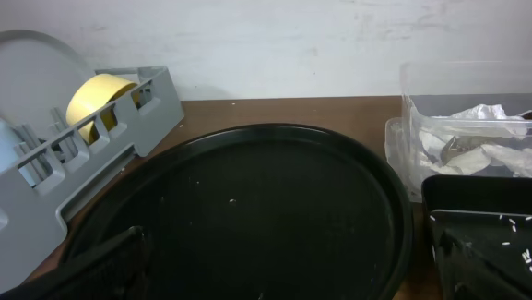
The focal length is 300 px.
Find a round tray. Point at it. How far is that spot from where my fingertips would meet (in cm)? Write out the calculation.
Where the fingertips would meet: pixel (291, 243), depth ~ 9.5 cm
Round tray: pixel (269, 206), depth ~ 35.0 cm
Ahead = object depth - fingertip depth = 35.0 - 9.5 = 25.5 cm
Right of the fingertips ~ -2.6 cm
Down from the fingertips ~ 5.1 cm
Distance = sqrt(ahead**2 + right**2 + down**2) = sqrt(25.5**2 + (-2.6)**2 + 5.1**2) = 26.1 cm
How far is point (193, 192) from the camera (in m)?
0.385
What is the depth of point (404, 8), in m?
0.518
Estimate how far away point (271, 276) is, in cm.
27.0
